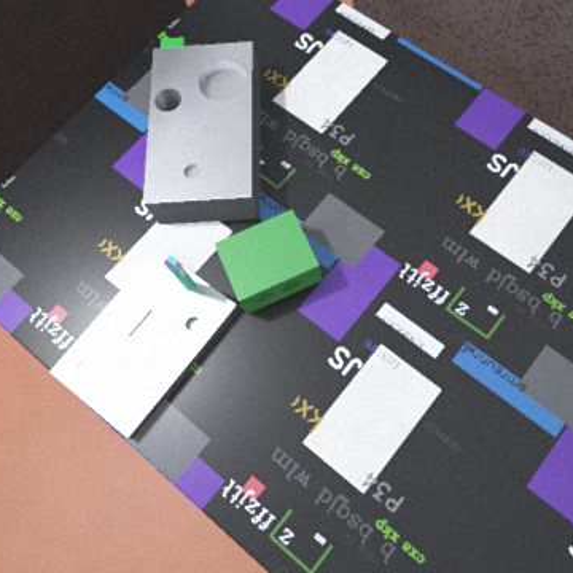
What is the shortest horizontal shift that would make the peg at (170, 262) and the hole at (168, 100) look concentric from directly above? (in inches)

approximately 7.6 in

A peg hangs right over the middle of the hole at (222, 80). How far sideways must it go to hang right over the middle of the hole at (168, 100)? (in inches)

approximately 2.3 in

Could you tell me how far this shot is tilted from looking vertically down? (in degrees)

approximately 20°

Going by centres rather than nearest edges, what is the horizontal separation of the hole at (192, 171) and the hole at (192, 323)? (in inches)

approximately 5.7 in

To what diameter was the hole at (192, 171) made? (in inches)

approximately 0.7 in

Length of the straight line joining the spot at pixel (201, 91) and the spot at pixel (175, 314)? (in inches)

approximately 9.4 in

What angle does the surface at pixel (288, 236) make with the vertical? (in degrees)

approximately 90°

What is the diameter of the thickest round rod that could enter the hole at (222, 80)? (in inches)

approximately 2.0 in

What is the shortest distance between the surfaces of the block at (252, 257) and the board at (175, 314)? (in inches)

approximately 0.2 in

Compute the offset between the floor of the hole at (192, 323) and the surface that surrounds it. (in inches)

approximately 0.4 in

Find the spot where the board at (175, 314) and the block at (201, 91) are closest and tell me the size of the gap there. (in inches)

approximately 1.2 in

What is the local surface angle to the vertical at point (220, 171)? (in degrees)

approximately 90°

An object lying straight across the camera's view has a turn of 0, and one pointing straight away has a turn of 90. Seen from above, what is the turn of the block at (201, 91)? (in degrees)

approximately 89°

